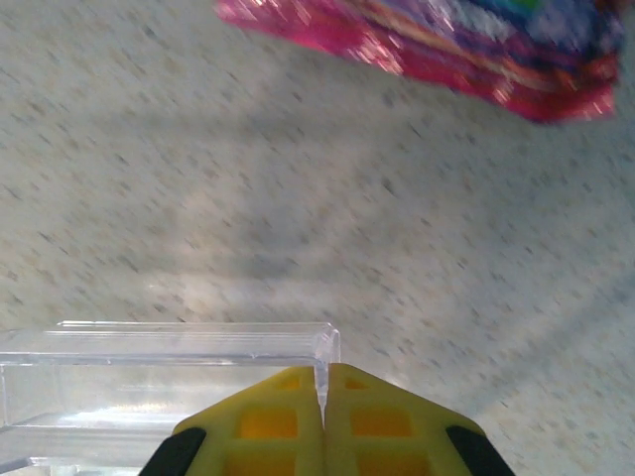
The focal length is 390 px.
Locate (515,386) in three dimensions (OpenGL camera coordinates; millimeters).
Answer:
(80, -59, -157)

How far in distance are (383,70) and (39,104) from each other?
14.3 cm

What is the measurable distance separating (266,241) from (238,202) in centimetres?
1.9

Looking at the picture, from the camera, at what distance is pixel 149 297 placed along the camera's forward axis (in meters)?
0.17

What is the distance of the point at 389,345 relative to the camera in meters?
0.16

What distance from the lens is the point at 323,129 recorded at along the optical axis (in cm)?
15.0

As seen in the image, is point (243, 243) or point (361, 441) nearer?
point (361, 441)

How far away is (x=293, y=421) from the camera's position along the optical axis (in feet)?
0.23

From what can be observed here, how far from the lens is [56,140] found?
16.3cm

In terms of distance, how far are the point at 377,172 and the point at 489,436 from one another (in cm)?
12.0

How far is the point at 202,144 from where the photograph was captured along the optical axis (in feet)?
0.51

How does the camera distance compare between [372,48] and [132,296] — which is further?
[132,296]

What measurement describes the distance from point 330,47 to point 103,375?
0.15 meters

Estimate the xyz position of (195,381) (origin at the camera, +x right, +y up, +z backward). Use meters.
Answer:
(-0.051, -0.058, -0.160)

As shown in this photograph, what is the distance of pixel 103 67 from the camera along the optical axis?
0.511ft

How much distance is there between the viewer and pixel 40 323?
0.582 ft

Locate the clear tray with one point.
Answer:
(149, 366)

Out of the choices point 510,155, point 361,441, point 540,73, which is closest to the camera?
point 361,441
